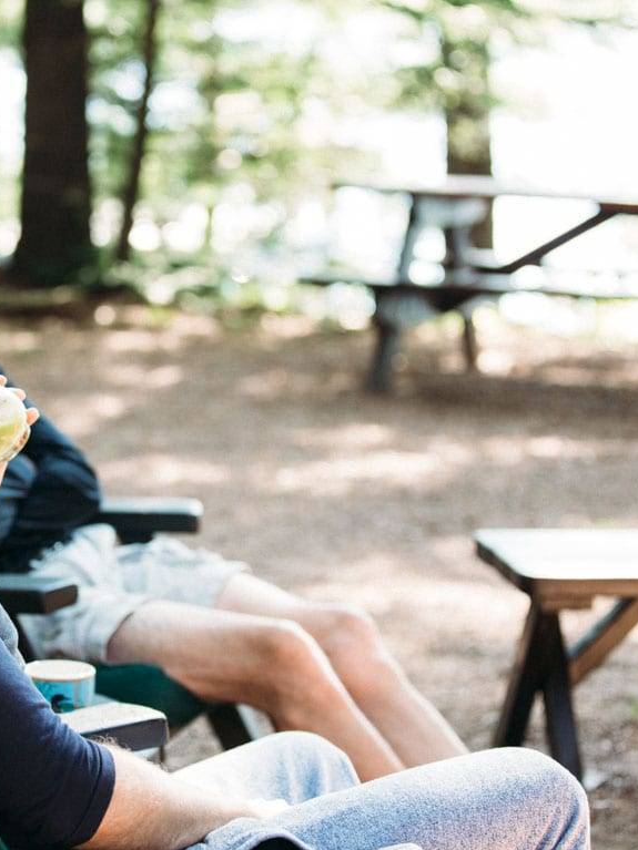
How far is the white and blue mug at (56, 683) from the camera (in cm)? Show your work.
Edge pixels: (24, 670), (96, 670)
Physical size ≈ 12.1 cm
Apparent size = 96 − 24 = 72 px
Focal length ≈ 1450 px
Distance = focal length × physical size ÷ apparent size = 1450 × 12.1 ÷ 72 = 243.7 cm
